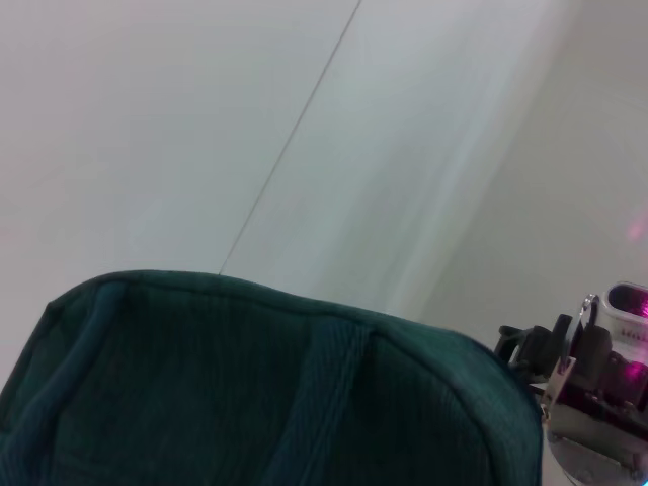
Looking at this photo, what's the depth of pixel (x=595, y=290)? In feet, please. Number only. 5.0
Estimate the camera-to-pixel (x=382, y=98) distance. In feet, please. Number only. 2.7
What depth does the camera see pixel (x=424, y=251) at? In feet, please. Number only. 4.4
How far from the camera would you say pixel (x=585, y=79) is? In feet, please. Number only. 5.1
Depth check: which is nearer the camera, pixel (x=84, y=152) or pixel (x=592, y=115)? pixel (x=84, y=152)
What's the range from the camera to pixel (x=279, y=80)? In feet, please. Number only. 2.0
